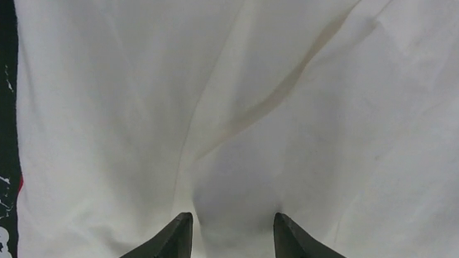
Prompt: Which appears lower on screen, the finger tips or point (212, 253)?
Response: Point (212, 253) is lower in the image.

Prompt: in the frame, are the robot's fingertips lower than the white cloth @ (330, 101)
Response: Yes.

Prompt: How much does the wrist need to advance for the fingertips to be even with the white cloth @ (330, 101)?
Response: Close to 37 mm.

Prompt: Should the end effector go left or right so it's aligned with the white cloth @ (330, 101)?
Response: Right!

